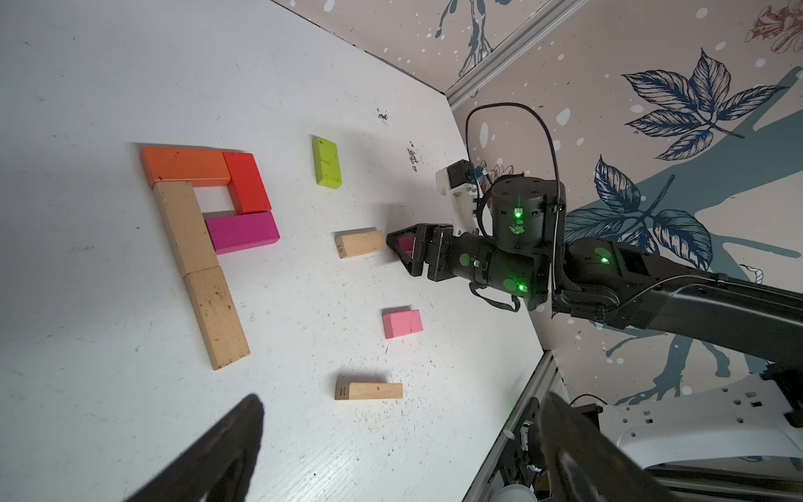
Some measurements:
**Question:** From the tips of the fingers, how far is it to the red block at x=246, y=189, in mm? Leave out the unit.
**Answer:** 259

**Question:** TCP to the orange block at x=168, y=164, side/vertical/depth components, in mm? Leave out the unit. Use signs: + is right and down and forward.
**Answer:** [-194, -38, 178]

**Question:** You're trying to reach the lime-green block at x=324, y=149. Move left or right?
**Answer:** left

